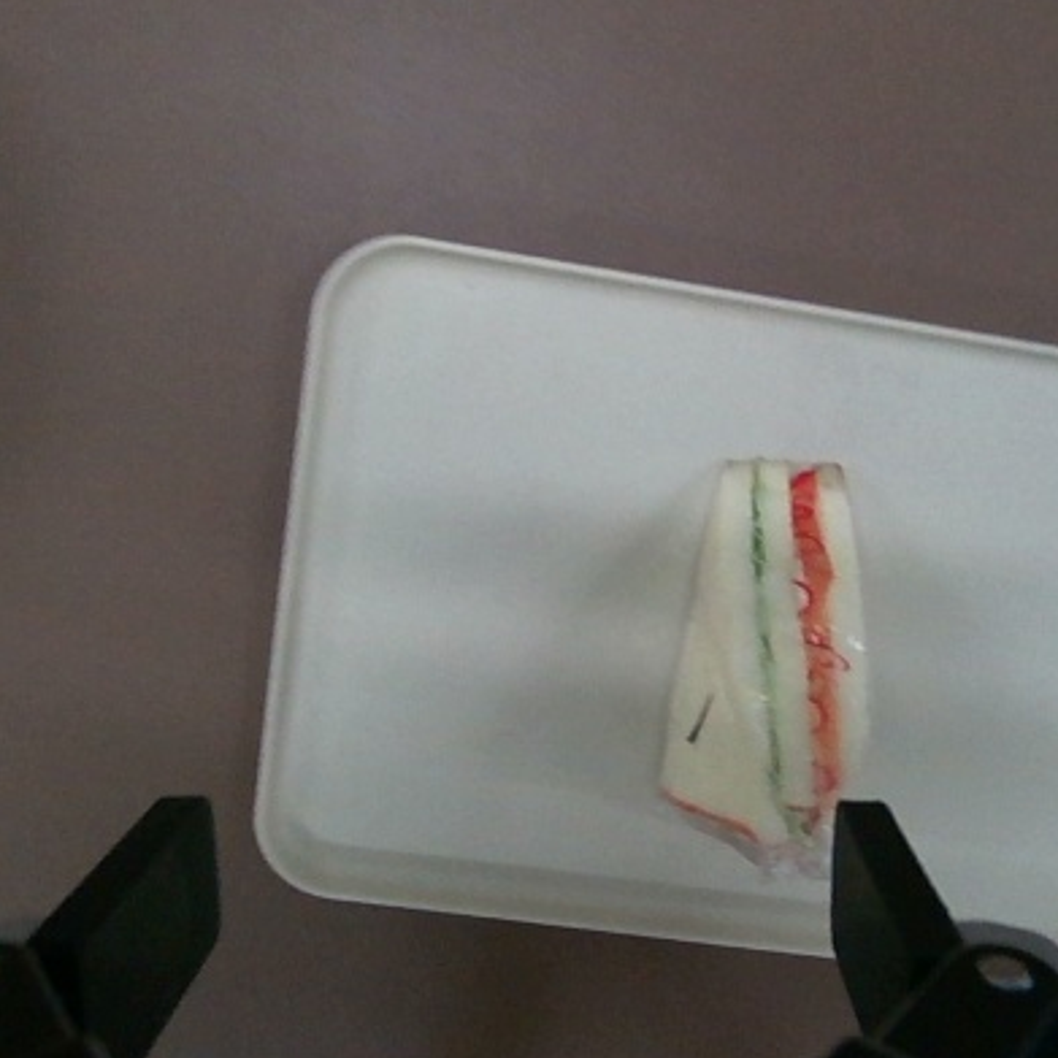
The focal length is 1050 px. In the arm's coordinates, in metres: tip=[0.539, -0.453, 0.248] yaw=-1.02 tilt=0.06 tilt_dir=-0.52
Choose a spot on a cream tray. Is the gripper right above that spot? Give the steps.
Cream tray: pixel (472, 572)
Spot straight below the gripper: (545, 522)
Offset right in the image ~ -0.029 m
Offset up in the image ~ -0.019 m
Image right, in the arm's axes = (cos(yaw), sin(yaw)) = (cos(-1.02), sin(-1.02)) = (0.523, -0.852)
Image up, in the arm's axes = (-sin(yaw), cos(yaw)) = (0.852, 0.523)
Move = offset right * image right + offset up * image up = -0.029 * (0.523, -0.852) + (-0.019) * (0.852, 0.523) = (-0.031, 0.015) m
Goal = tip + move = (0.539, -0.453) + (-0.031, 0.015) = (0.508, -0.438) m
Length of the move = sqrt((-0.031)**2 + 0.015**2) = 0.034 m
Lined up (within 0.02 m)? 0.034 >= 0.02, so no
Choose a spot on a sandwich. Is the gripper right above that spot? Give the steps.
Sandwich: pixel (767, 664)
Spot straight below the gripper: (545, 522)
Offset right in the image ~ 0.086 m
Offset up in the image ~ -0.056 m
Image right, in the arm's axes = (cos(yaw), sin(yaw)) = (cos(-1.02), sin(-1.02)) = (0.523, -0.852)
Image up, in the arm's axes = (-sin(yaw), cos(yaw)) = (0.852, 0.523)
Move = offset right * image right + offset up * image up = 0.086 * (0.523, -0.852) + (-0.056) * (0.852, 0.523) = (-0.003, -0.103) m
Goal = tip + move = (0.539, -0.453) + (-0.003, -0.103) = (0.536, -0.556) m
Length of the move = sqrt((-0.003)**2 + (-0.103)**2) = 0.103 m
Lined up (within 0.02 m)? 0.103 >= 0.02, so no
